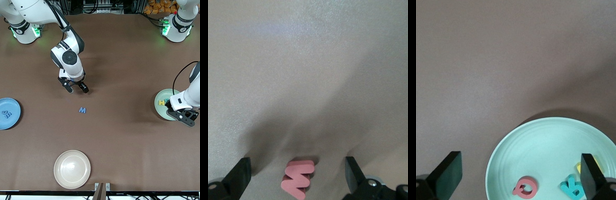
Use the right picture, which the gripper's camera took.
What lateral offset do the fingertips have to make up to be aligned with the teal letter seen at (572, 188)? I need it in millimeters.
65 mm right
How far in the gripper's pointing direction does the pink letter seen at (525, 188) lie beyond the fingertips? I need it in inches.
5.3 in
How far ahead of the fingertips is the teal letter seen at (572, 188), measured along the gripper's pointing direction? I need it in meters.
0.119 m
